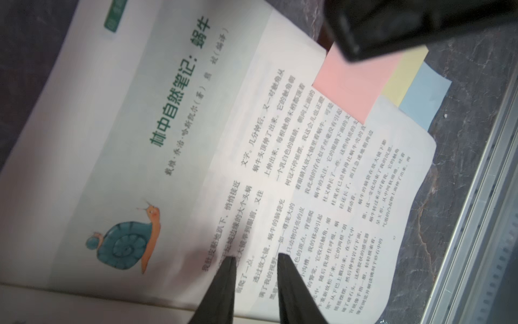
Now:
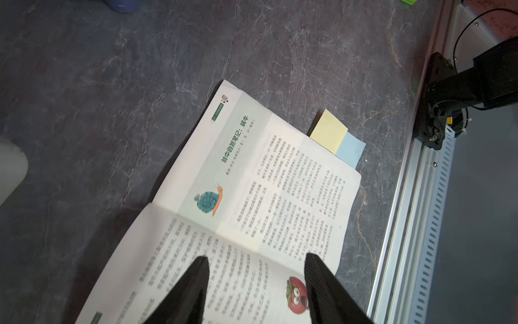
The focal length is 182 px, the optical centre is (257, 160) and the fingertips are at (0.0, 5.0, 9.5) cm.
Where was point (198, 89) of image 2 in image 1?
out of view
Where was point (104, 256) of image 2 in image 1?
out of view
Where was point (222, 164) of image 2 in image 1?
[152, 150]
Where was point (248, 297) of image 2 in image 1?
out of view
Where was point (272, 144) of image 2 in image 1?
[273, 93]
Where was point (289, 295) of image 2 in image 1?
out of view
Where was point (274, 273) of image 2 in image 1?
out of view
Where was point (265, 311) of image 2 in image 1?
out of view
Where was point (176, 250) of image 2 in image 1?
out of view
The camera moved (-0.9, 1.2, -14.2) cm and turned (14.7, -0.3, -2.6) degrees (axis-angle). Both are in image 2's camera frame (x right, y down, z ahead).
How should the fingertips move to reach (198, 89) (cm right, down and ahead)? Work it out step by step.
In image 1: out of view, so can't triangulate
Depth ≈ 24.3 cm
Right of the camera ≈ -7.9 cm
Down from the camera ≈ -8.9 cm
From the fingertips = (right, down, depth) − fingertips = (-7.9, -8.9, 24.3) − (0.0, 5.0, 9.5) = (-7.9, -13.9, 14.8) cm
If I closed now, would that point be between the fingertips? no
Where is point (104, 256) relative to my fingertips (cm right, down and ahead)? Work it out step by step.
In image 1: out of view, so can't triangulate
Depth ≈ 19.5 cm
Right of the camera ≈ -16.5 cm
Down from the camera ≈ 9.7 cm
From the fingertips = (right, down, depth) − fingertips = (-16.5, 9.7, 19.5) − (0.0, 5.0, 9.5) = (-16.5, 4.7, 10.0) cm
If I closed now, would that point be between the fingertips? no
